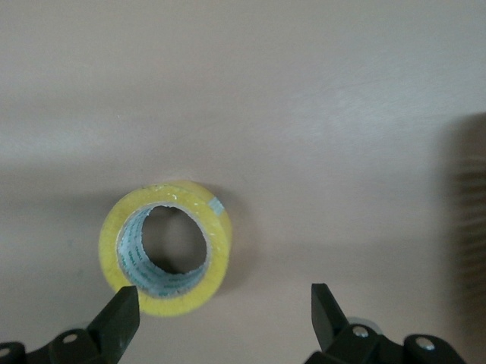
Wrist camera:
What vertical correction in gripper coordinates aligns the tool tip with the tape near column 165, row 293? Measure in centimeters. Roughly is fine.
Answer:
4 cm down
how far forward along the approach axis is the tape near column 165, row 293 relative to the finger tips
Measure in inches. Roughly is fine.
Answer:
3 in
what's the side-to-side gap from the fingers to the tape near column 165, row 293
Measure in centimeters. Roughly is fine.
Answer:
5 cm to the left
